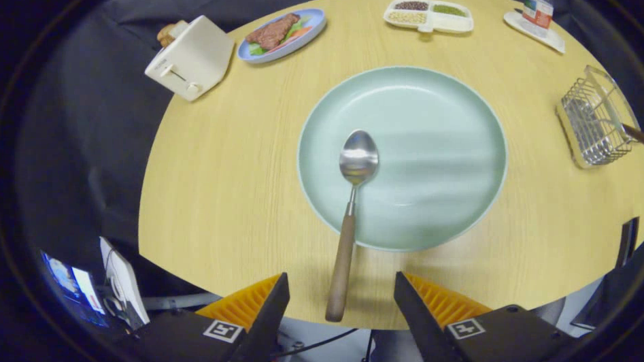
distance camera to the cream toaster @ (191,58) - 29.6 centimetres
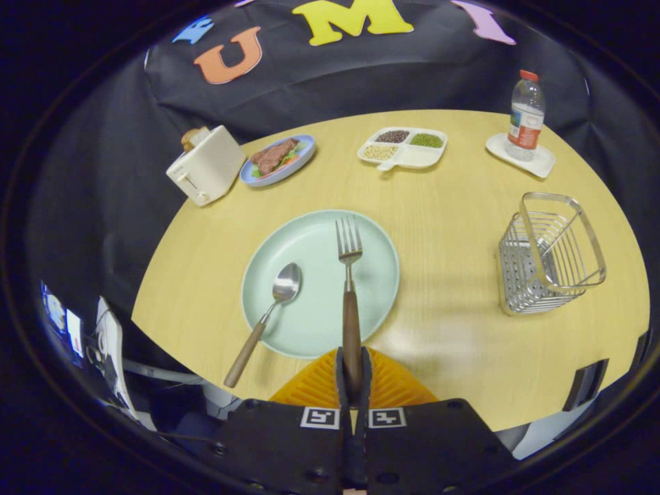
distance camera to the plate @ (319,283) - 27.3 centimetres
